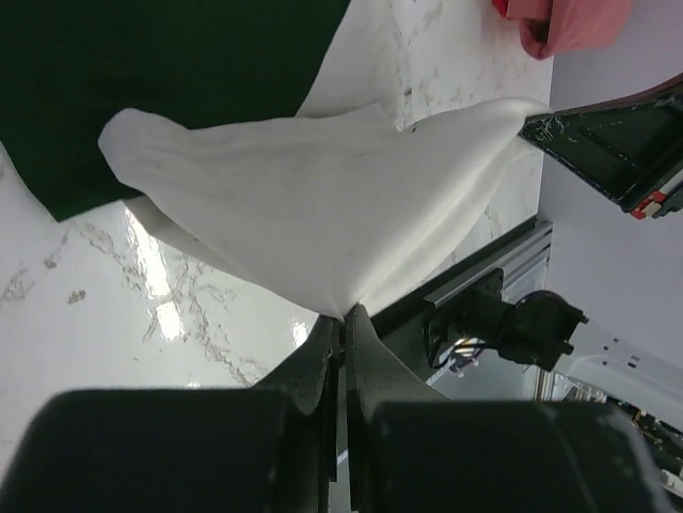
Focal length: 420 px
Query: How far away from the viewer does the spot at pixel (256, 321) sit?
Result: 357 mm
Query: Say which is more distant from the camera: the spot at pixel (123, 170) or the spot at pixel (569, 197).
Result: The spot at pixel (569, 197)
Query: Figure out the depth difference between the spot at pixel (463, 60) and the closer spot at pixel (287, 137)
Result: 170 mm
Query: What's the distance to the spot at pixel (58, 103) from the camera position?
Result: 217 mm
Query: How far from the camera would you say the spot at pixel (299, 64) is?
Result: 318 mm
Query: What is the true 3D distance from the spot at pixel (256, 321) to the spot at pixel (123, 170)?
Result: 167 mm
